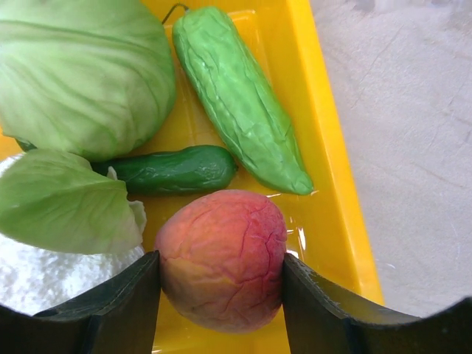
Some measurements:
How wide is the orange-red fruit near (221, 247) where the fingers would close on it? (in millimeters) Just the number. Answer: 47
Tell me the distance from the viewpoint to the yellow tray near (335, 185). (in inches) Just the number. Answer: 6.1
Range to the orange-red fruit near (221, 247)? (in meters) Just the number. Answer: 0.115
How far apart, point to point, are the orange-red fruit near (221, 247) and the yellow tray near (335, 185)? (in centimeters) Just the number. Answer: 7.0
